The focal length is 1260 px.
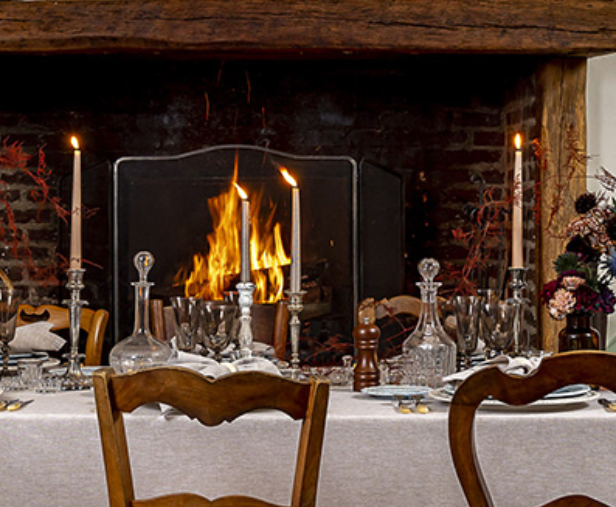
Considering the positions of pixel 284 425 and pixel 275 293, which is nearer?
pixel 284 425

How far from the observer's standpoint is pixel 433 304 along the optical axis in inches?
104

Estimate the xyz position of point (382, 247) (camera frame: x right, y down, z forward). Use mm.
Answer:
(270, -21, 4618)

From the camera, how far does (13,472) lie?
2295 mm

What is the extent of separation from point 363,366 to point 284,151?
6.98ft

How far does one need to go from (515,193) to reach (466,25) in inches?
49.6

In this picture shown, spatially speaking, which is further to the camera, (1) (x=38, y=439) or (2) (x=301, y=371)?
(2) (x=301, y=371)

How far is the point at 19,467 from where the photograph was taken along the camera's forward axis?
90.3 inches

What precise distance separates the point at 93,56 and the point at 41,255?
894 mm

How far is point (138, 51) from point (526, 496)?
2204 mm

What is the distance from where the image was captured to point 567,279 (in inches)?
107

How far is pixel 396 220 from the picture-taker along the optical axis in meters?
4.64

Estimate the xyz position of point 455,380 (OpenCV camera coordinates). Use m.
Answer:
(0.29, 0.25, 2.52)

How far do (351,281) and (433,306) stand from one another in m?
1.94

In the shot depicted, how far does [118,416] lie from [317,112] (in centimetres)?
288

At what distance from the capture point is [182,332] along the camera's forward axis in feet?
8.51

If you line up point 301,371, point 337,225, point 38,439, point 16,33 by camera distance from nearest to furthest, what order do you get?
point 38,439
point 301,371
point 16,33
point 337,225

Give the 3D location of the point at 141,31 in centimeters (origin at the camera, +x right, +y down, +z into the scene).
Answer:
(-52, -69, 392)

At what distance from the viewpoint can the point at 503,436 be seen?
7.62ft

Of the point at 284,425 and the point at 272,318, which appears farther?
the point at 272,318

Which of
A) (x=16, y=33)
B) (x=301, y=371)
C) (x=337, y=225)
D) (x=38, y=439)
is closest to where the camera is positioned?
(x=38, y=439)

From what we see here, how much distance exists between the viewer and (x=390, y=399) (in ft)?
8.22

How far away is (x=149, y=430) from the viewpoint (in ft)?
7.54
